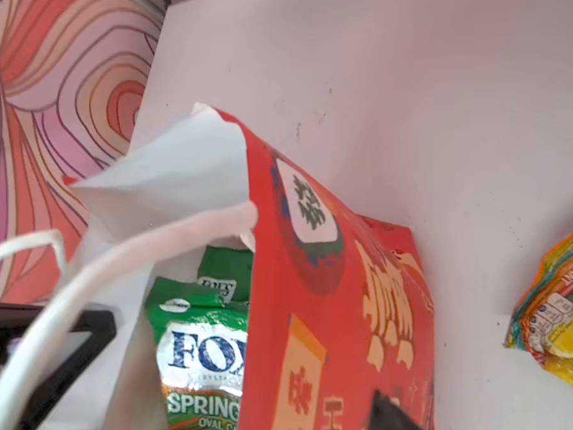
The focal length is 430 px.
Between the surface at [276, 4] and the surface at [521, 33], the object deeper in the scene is the surface at [276, 4].
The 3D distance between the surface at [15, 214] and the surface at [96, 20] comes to 32 centimeters.
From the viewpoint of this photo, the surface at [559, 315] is 30 centimeters away.
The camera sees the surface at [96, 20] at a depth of 62 centimeters.
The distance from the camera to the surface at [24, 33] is 54 centimeters.
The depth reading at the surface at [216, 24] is 59 centimeters.
